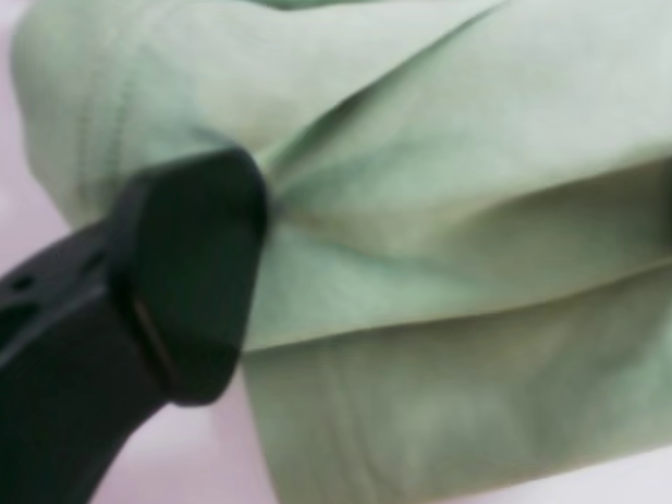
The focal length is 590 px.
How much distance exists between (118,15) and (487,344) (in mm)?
83

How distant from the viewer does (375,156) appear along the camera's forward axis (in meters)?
0.104

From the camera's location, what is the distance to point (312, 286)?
0.108 m

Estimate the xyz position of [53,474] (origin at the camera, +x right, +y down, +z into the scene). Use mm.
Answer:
(-29, 24, 75)

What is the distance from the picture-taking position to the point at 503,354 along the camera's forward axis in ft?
0.363

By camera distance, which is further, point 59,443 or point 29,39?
point 29,39

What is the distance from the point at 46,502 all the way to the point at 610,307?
0.282 feet

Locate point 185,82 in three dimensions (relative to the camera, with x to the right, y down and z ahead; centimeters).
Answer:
(-2.2, -2.6, 9.8)

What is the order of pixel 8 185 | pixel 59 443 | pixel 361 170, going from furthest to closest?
1. pixel 8 185
2. pixel 361 170
3. pixel 59 443

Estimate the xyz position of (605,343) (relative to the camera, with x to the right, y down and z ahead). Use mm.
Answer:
(49, 17, 102)

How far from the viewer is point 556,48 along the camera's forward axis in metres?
0.097

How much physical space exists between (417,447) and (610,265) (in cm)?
5.2

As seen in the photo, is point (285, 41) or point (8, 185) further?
point (8, 185)

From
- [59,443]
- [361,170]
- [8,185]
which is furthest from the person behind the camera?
[8,185]

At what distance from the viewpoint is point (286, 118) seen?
0.098 m

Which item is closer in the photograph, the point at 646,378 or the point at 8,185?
the point at 646,378

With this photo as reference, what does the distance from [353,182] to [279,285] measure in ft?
0.074

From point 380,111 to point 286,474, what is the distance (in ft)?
0.256

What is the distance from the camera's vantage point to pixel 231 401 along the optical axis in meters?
0.154

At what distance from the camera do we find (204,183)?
3.51 inches

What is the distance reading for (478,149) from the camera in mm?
102

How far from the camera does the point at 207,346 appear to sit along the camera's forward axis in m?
0.089

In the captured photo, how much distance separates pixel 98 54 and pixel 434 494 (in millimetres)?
97
